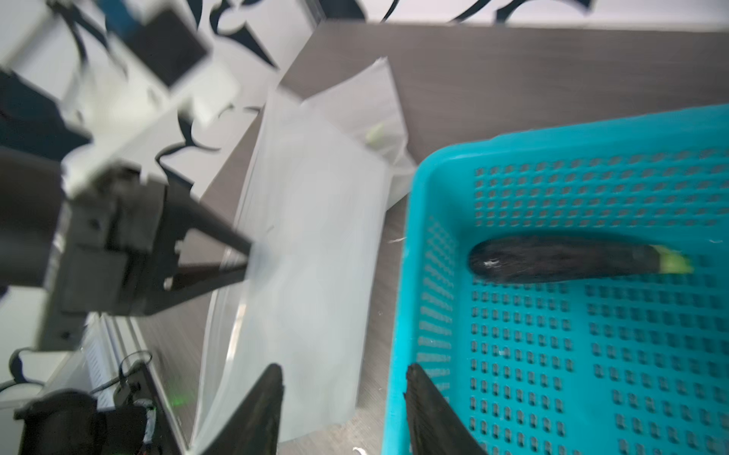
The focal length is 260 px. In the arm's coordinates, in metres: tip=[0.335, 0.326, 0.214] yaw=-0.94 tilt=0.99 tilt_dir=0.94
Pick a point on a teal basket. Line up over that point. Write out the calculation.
Teal basket: at (411, 275)
Going straight down, the gripper lands at: (436, 369)
Offset right in the picture ≈ 0.007 m, ignoring height (the point only appears left of the landing spot because of the viewpoint)
Offset up in the picture ≈ 0.058 m
Picture right, in the arm's axes = (cos(yaw), sin(yaw)) = (cos(-0.94), sin(-0.94)) = (0.590, -0.808)
Picture up, in the arm's axes = (-sin(yaw), cos(yaw)) = (0.808, 0.590)
Move = offset right × picture right + offset up × picture up = 0.007 × (0.590, -0.808) + 0.058 × (0.808, 0.590) = (0.051, 0.029) m
Target = tip + move = (0.335, 0.326) + (0.051, 0.029) = (0.386, 0.355) m
Length of the move = √(0.051² + 0.029²) = 0.059 m
Already lined up (within 0.02 m)? 0.059 ≥ 0.02, so no
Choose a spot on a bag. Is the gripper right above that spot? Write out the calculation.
Bag: at (316, 245)
Going straight down, the gripper lands at: (436, 369)
Offset right in the picture ≈ -0.068 m
Offset up in the picture ≈ 0.088 m
Picture right, in the arm's axes = (cos(yaw), sin(yaw)) = (cos(-0.94), sin(-0.94)) = (0.590, -0.808)
Picture up, in the arm's axes = (-sin(yaw), cos(yaw)) = (0.808, 0.590)
Move = offset right × picture right + offset up × picture up = -0.068 × (0.590, -0.808) + 0.088 × (0.808, 0.590) = (0.031, 0.107) m
Target = tip + move = (0.335, 0.326) + (0.031, 0.107) = (0.366, 0.433) m
Length of the move = √(0.031² + 0.107²) = 0.111 m
Lined up (within 0.02 m)? 0.111 ≥ 0.02, so no
